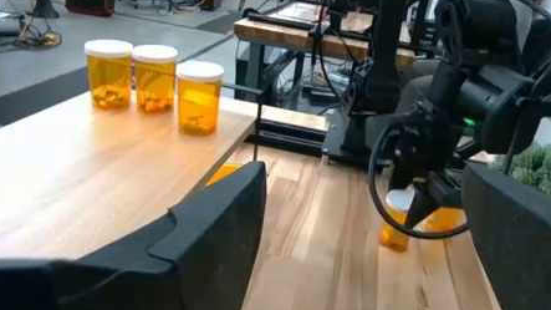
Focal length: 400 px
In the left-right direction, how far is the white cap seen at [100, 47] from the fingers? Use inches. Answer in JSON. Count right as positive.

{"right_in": -10.2}

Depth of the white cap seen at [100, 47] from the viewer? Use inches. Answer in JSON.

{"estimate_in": 16.6}

